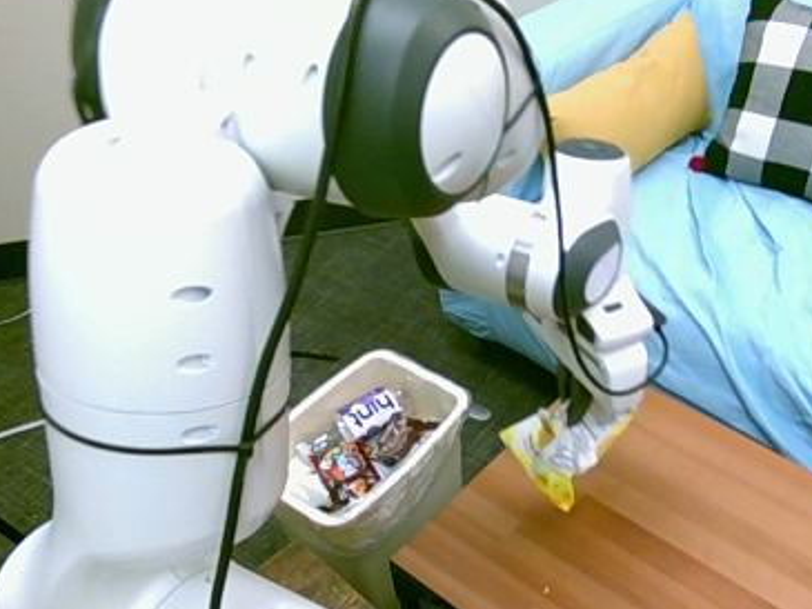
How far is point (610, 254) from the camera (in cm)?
76.9
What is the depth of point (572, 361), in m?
0.939
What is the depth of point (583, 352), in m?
0.910
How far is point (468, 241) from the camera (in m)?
0.769
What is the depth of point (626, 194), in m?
0.802
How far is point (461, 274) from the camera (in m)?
0.784
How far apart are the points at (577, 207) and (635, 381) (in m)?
0.199
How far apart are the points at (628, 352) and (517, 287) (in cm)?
15.5
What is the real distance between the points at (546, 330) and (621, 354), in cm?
14.5
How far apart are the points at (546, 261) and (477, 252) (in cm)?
6.7
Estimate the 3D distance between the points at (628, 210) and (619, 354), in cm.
14.0
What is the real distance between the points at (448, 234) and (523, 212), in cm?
7.0
